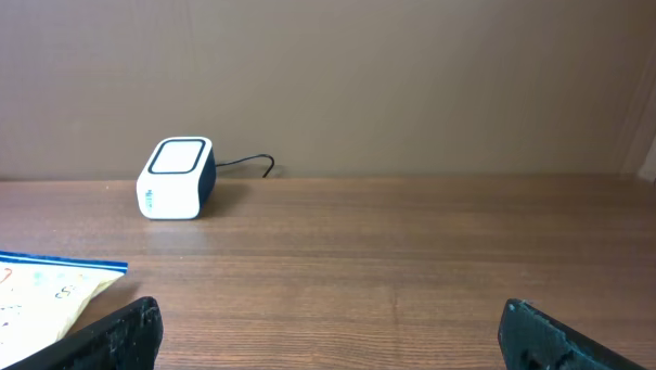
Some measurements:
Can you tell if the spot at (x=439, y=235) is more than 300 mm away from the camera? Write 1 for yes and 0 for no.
1

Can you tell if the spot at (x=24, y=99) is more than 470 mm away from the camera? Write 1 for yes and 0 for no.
1

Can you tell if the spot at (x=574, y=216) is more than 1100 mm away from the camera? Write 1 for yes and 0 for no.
0

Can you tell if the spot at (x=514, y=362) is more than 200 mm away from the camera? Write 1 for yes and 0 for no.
0

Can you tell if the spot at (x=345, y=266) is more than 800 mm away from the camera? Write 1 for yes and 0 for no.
0

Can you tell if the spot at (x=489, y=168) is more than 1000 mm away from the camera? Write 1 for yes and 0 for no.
0

